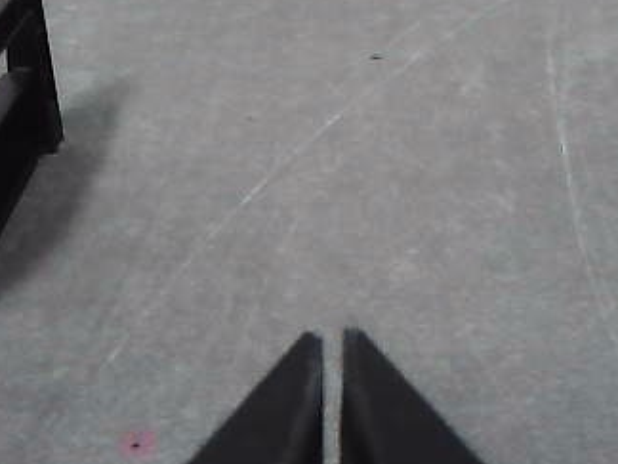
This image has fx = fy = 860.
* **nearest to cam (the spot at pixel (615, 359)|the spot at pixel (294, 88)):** spot at pixel (615, 359)
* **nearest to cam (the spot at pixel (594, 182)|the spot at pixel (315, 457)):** spot at pixel (315, 457)
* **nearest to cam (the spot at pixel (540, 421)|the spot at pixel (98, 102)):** spot at pixel (540, 421)
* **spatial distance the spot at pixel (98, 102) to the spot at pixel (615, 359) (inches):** 10.0
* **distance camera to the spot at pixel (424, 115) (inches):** 15.8
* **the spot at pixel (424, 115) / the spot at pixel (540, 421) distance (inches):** 7.0
